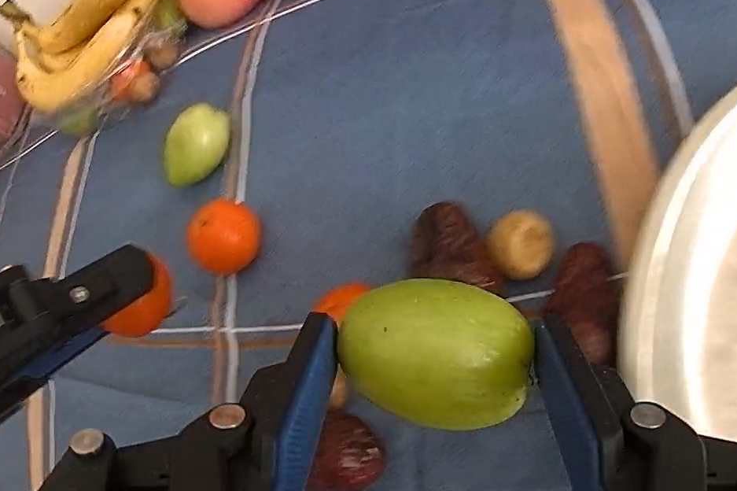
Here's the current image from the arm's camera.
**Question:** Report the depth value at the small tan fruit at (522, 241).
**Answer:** 18.1 cm

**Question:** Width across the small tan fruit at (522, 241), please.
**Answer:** 2.6 cm

